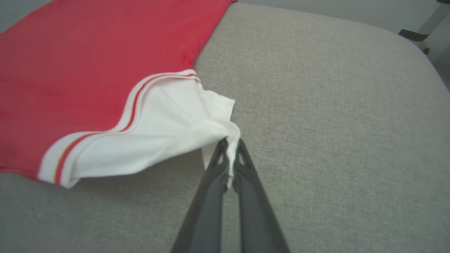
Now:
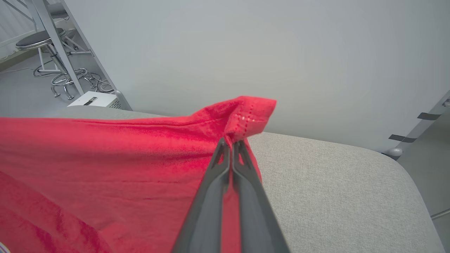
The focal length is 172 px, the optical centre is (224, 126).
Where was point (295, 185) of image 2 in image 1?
[297, 36]
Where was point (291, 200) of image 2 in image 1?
[292, 46]
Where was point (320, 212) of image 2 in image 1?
[328, 58]
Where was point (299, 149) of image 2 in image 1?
[302, 13]
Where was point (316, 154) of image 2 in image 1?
[323, 18]
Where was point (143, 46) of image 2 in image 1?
out of view
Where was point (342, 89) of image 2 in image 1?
out of view
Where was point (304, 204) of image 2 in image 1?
[309, 50]
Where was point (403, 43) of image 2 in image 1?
out of view
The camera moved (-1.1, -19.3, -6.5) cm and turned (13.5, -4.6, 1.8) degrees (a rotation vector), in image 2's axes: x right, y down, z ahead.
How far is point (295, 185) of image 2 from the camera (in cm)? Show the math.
Same point in image 1: (297, 36)
Lens distortion: small
With the camera's turn undone = (297, 36) rotated by (-13.5, 4.6, -1.8) degrees = (304, 78)
Disparity in y = 78 - 185 = -107 px
Pixels from centre = 78 - 126 = -48 px
Depth = (focal length * move down - pixels from centre * move ahead) / disparity = (172 * (-19.3) - (-48) * (-6.5)) / (-107) = (-3319.6 - 312) / (-107) = -3631.6 / (-107) = 33.9 cm
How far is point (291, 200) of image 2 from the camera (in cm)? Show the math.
Same point in image 1: (292, 46)
Lens distortion: small
With the camera's turn undone = (292, 46) rotated by (-13.5, 4.6, -1.8) degrees = (301, 87)
Disparity in y = 87 - 200 = -113 px
Pixels from centre = 87 - 126 = -39 px
Depth = (focal length * move down - pixels from centre * move ahead) / disparity = (172 * (-19.3) - (-39) * (-6.5)) / (-113) = (-3319.6 - 253.5) / (-113) = -3573.1 / (-113) = 31.6 cm
